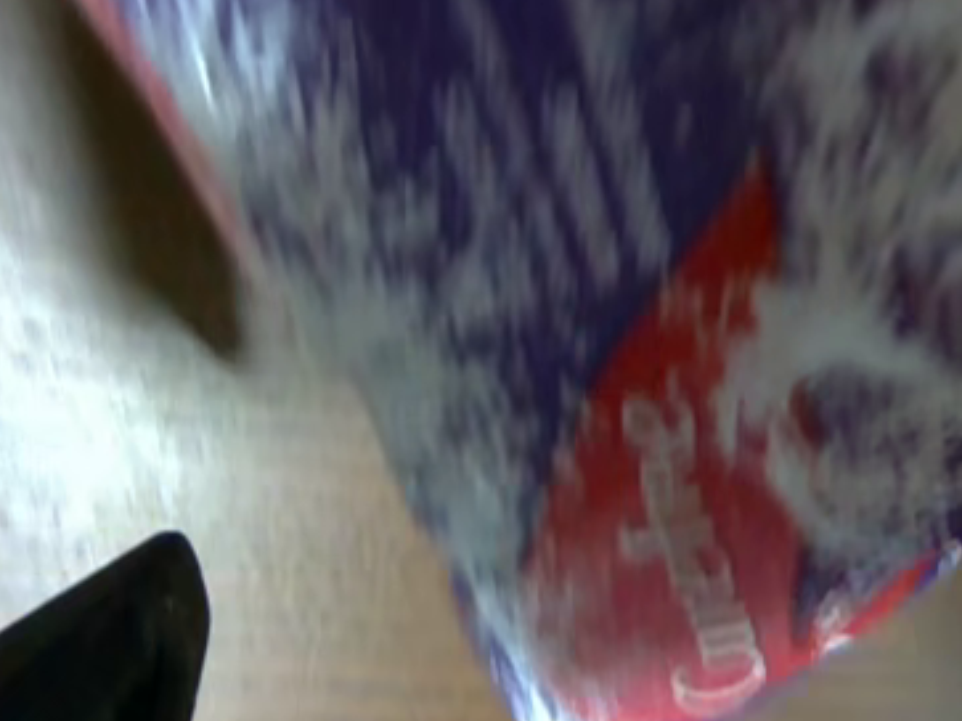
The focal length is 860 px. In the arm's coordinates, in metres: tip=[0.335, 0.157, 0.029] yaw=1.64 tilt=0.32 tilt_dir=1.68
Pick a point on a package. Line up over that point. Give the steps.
Package: at (783, 41)
Going straight down, the gripper lands at: (484, 408)
Error right in the image ≈ 0.023 m
Error up in the image ≈ 0.058 m
Image right, in the arm's axes = (cos(yaw), sin(yaw)) = (cos(1.64), sin(1.64)) = (-0.069, 0.998)
Image up, in the arm's axes = (-sin(yaw), cos(yaw)) = (-0.998, -0.069)
Move = error right × image right + error up × image up = 0.023 × (-0.069, 0.998) + 0.058 × (-0.998, -0.069) = (-0.059, 0.019) m
New position = tip + move = (0.335, 0.157) + (-0.059, 0.019) = (0.276, 0.176) m
Length of the move = √((-0.059)² + 0.019²) = 0.062 m
Lined up before moving (within 0.02 m)? 0.062 ≥ 0.02, so no
